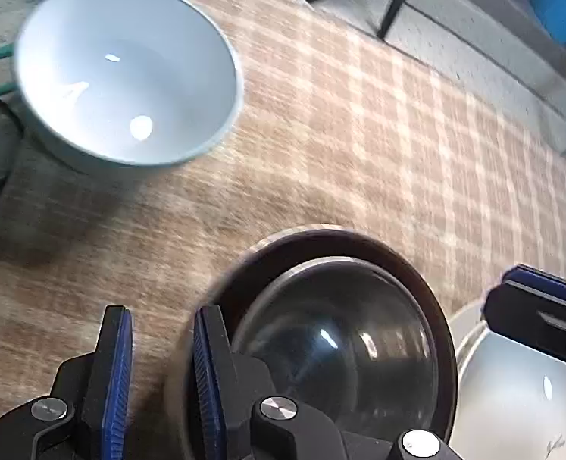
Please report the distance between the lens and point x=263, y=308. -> roughly 7.1 in
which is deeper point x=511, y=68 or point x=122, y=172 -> point x=511, y=68
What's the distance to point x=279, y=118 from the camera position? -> roughly 11.9 in
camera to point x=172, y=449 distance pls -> roughly 8.3 in
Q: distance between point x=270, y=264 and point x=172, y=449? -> roughly 4.3 in
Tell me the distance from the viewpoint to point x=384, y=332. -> roughly 8.2 in
